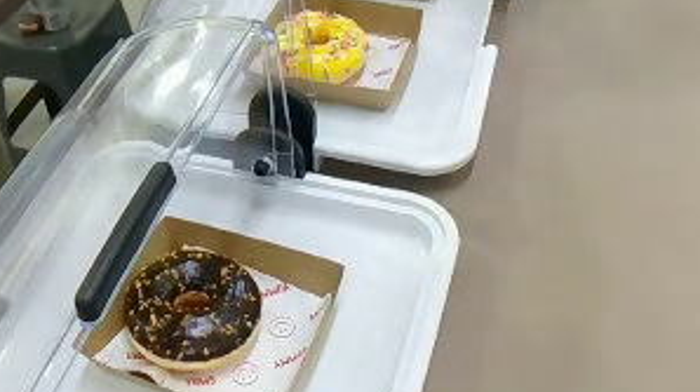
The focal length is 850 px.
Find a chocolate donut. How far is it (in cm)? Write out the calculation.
Location: (193, 306)
Edge pixels: (135, 339), (255, 279)
Apparent size = sqrt((255 - 135)^2 + (339 - 279)^2) = 134 px
Real size: about 9.1 cm
Depth = focal length * real size / apparent size = 850 * 9.1 / 134 = 57.7 cm
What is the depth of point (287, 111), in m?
0.626
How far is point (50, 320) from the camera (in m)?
0.389
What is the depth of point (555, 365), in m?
0.554
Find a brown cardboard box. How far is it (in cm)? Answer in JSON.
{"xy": [297, 268], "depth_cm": 59.4}
